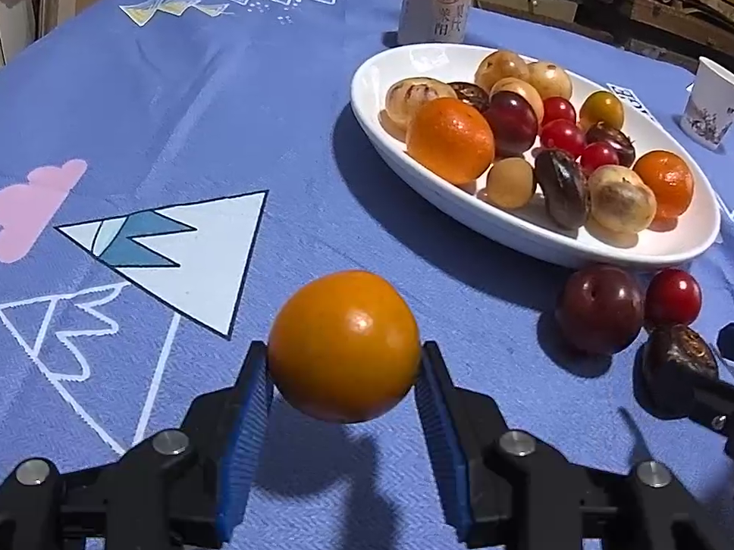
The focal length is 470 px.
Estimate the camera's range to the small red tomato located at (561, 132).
Close to 0.271 m.
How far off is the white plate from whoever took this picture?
The camera is 0.183 m from the white plate.
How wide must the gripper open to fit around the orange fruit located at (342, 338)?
Close to 0.036 m.
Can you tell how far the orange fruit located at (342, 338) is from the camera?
The depth is 0.101 m.
